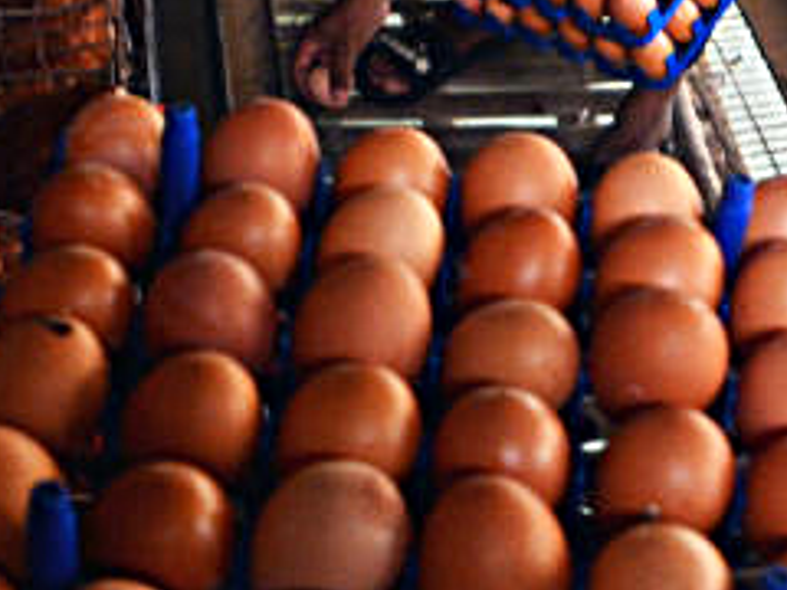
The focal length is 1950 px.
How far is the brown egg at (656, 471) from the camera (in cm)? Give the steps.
Endpoints: (595, 470), (735, 470)
True span ≈ 4.4 cm
Span in the image = 735 − 595 = 140 px
Depth = focal length × true span ÷ span in the image = 1950 × 4.4 ÷ 140 = 61.3 cm
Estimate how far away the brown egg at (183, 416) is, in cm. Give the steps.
Endpoints: (121, 416), (262, 416)
True span ≈ 4.4 cm
Span in the image = 262 − 121 = 141 px
Depth = focal length × true span ÷ span in the image = 1950 × 4.4 ÷ 141 = 60.9 cm
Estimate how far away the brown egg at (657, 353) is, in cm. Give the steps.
Endpoints: (586, 353), (729, 353)
True span ≈ 4.7 cm
Span in the image = 729 − 586 = 143 px
Depth = focal length × true span ÷ span in the image = 1950 × 4.7 ÷ 143 = 64.1 cm
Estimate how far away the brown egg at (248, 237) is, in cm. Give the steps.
Endpoints: (194, 209), (300, 259)
True span ≈ 4.0 cm
Span in the image = √((300 − 194)² + (259 − 209)²) = 117 px
Depth = focal length × true span ÷ span in the image = 1950 × 4.0 ÷ 117 = 66.7 cm
